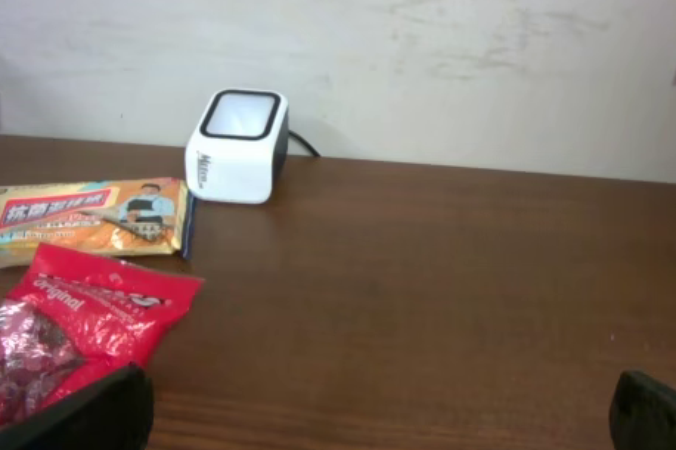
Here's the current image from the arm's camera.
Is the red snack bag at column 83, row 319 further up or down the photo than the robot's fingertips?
up
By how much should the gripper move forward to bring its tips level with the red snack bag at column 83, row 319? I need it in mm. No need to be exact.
157mm
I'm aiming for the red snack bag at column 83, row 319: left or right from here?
left
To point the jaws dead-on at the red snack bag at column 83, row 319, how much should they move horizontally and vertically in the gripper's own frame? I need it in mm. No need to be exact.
left: 176mm / down: 101mm
